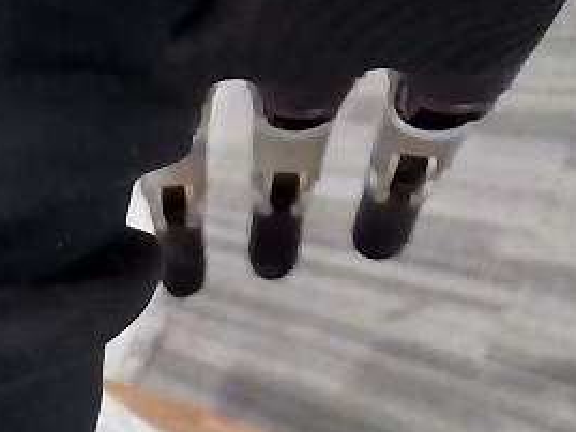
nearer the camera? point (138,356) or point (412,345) point (412,345)
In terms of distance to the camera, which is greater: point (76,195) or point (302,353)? point (302,353)
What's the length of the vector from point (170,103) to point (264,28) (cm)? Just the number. 3.2
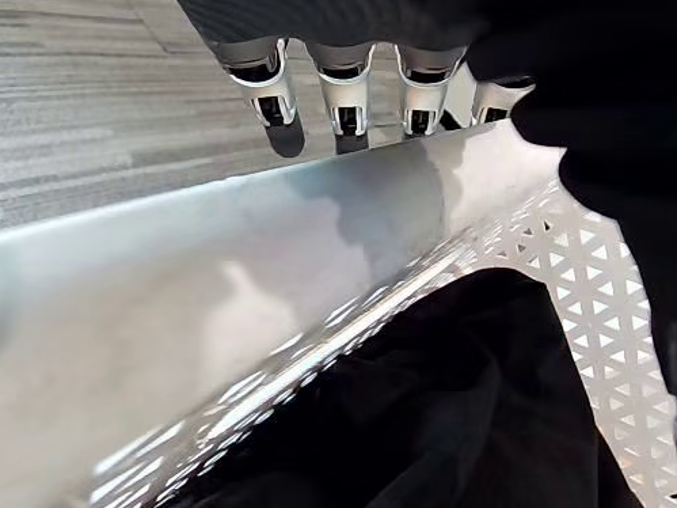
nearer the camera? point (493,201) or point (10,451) point (10,451)
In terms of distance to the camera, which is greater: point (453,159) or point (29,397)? point (453,159)
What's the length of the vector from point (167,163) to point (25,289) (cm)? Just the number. 75.8
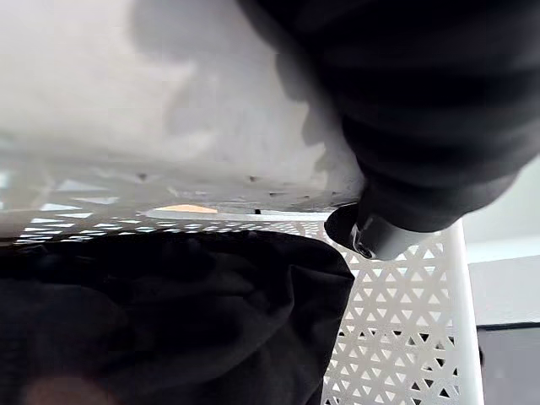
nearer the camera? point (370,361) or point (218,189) point (218,189)
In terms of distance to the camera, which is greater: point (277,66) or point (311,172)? point (311,172)
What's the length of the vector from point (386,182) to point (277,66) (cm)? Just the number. 3.5
